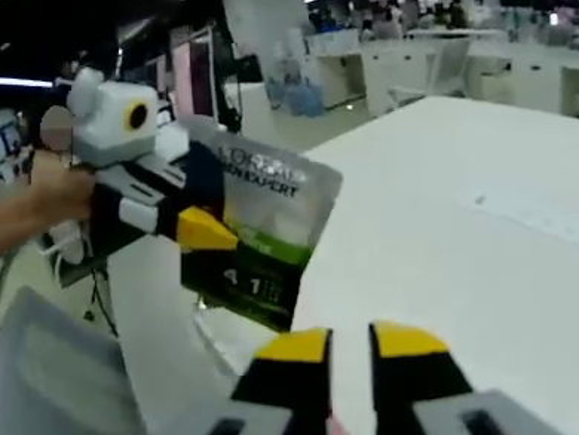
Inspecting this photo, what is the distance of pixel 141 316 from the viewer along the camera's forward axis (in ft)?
1.462

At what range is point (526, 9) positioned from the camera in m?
2.837

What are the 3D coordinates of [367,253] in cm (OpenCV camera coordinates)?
(11.1, 5.3, 43.9)

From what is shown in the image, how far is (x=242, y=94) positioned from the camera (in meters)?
2.051

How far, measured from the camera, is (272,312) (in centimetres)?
25.2

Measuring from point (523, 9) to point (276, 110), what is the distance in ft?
13.616

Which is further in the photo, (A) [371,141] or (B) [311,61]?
(B) [311,61]

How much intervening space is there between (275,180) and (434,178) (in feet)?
1.449

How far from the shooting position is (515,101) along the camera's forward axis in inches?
66.27

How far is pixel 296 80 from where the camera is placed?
151.67 inches

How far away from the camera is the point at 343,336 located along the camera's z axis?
0.336 meters

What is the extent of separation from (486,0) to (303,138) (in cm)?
407.3

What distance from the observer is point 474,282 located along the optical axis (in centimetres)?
33.2

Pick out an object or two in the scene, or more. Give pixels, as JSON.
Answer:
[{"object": "translucent bin", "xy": [45, 423]}]

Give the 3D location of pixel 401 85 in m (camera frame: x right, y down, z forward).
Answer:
(0.988, -1.198, 2.503)

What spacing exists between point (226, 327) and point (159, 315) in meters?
0.128

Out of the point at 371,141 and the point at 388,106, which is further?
the point at 388,106

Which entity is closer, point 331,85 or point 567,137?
point 567,137
